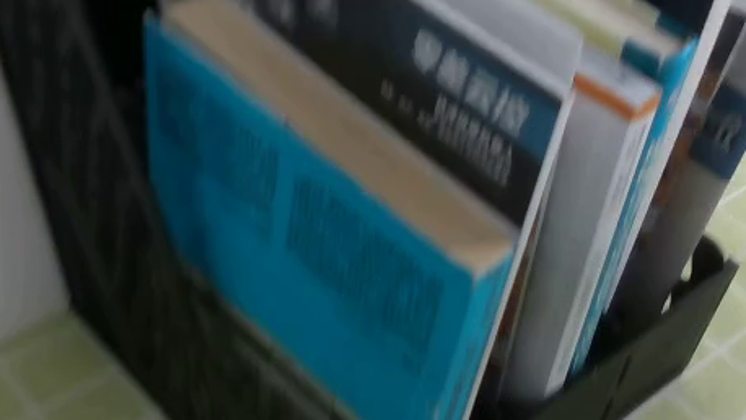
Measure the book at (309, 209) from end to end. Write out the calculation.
Actual size ≈ 18.2 cm
Endpoints: (147, 51), (477, 373)
Apparent size = √((477 − 147)² + (373 − 51)²) = 461 px
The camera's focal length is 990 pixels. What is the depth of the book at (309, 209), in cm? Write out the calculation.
Distance from the camera = focal length × actual size / apparent size = 990 × 18.2 / 461 = 39.1 cm
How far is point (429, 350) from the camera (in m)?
0.343
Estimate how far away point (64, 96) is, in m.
0.420
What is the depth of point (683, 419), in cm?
57.8
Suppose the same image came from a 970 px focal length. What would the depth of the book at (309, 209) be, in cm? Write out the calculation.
Distance from the camera = focal length × actual size / apparent size = 970 × 18.2 / 461 = 38.3 cm
